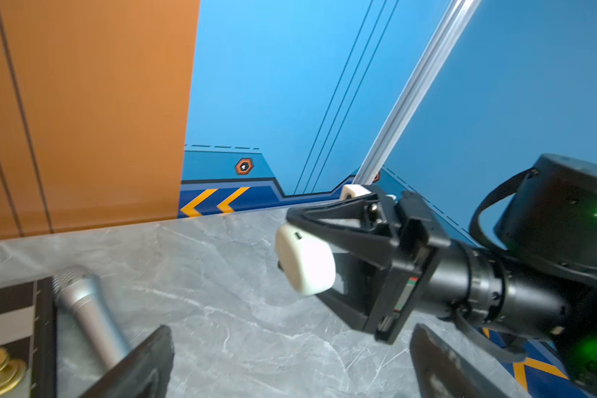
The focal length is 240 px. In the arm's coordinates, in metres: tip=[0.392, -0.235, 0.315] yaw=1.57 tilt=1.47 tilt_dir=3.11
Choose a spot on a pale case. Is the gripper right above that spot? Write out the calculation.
Pale case: at (306, 268)
Where the gripper would land: below the picture
Offset right in the picture ≈ 0.023 m
Offset up in the picture ≈ 0.066 m
Picture right, in the arm's axes = (cos(yaw), sin(yaw)) = (cos(1.57), sin(1.57)) = (0.001, 1.000)
Picture up, in the arm's axes = (-sin(yaw), cos(yaw)) = (-1.000, 0.001)
Move = offset right × picture right + offset up × picture up = 0.023 × (0.001, 1.000) + 0.066 × (-1.000, 0.001) = (-0.066, 0.023) m
Target = tip + move = (0.392, -0.235) + (-0.066, 0.023) = (0.326, -0.212) m
Length of the move = √((-0.066)² + 0.023²) = 0.070 m
Lined up (within 0.02 m)? 0.070 ≥ 0.02, so no
